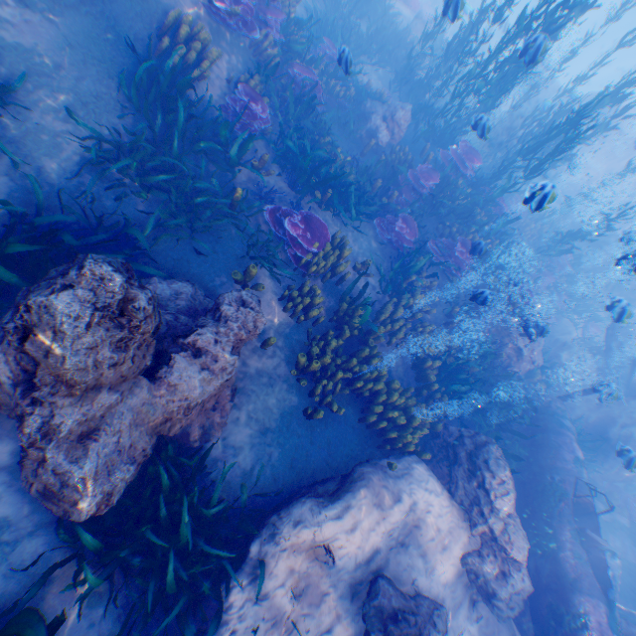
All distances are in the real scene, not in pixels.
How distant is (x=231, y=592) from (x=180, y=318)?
3.70 metres

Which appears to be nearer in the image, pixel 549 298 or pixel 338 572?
pixel 338 572

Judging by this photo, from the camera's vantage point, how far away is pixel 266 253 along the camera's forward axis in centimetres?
696

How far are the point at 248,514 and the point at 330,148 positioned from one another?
9.39 metres

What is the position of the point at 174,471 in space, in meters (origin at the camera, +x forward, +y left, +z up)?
(4.22, 1.91, -2.04)

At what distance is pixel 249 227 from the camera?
6680 mm

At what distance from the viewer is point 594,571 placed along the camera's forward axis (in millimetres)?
6391

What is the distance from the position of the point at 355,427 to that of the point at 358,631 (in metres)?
2.97

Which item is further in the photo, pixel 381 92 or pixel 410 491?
pixel 381 92

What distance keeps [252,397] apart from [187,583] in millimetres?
2592

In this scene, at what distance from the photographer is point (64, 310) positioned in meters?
2.81

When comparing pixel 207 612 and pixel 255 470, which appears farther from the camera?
pixel 255 470

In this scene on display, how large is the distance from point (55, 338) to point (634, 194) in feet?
104

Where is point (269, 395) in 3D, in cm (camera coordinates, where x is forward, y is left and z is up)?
(582, 88, -141)

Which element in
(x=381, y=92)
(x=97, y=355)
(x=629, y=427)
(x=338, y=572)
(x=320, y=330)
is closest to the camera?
(x=97, y=355)

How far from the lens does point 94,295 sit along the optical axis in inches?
115

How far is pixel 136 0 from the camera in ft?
20.9

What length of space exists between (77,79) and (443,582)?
10821 mm

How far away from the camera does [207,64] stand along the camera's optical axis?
6.68m

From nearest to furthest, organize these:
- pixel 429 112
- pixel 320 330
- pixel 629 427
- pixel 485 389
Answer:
pixel 320 330, pixel 485 389, pixel 629 427, pixel 429 112

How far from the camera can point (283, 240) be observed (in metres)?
7.32

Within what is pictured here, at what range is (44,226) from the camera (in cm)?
490

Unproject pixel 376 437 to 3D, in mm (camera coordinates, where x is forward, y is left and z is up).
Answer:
(6664, -1218, -2509)
